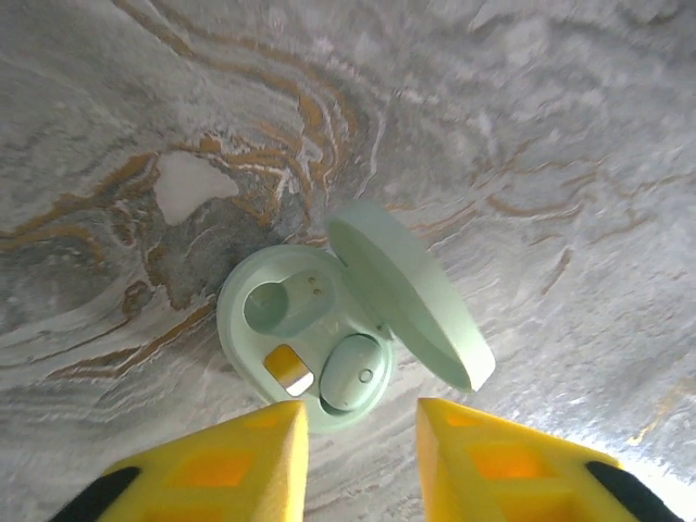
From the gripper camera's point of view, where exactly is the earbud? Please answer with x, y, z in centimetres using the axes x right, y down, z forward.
(0.1, 2.9, 11.9)

